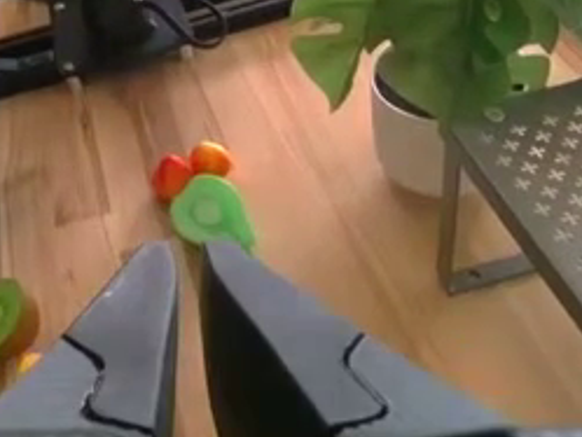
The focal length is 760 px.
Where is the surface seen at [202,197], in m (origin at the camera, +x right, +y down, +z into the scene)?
(-0.062, -0.015, 0.526)

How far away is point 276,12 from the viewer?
0.703 metres

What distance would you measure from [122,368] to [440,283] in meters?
0.449

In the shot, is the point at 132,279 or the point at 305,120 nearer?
the point at 132,279

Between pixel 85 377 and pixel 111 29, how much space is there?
25.10 inches

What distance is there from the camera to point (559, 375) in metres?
0.461

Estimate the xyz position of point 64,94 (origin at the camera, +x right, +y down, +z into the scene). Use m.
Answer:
(-0.205, -0.112, 0.660)

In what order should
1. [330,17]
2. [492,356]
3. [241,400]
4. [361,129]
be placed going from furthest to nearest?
[361,129] → [492,356] → [330,17] → [241,400]

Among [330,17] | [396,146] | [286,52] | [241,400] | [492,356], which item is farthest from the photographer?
[286,52]

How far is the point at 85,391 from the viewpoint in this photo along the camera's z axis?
2.45 inches

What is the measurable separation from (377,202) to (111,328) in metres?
0.482

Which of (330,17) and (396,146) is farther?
(396,146)

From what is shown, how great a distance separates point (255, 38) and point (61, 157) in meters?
0.212

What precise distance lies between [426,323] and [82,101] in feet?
1.145

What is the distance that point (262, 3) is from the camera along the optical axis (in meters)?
0.704

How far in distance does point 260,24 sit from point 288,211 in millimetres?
233

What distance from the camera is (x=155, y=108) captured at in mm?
637

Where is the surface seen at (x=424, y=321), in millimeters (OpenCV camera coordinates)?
(75, 60, 487)

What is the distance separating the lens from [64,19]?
0.661 metres

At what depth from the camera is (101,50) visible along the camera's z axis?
2.209 feet

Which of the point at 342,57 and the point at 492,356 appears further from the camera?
the point at 492,356

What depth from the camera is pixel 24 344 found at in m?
0.471

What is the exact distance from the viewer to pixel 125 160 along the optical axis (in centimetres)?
59.8
